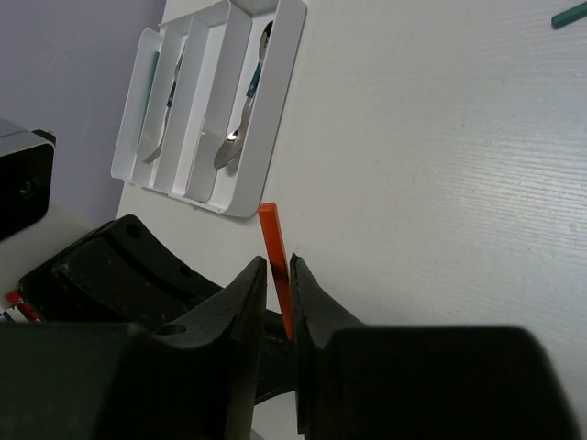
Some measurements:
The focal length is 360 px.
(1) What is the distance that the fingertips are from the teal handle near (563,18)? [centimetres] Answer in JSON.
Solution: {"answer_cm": 26.7}
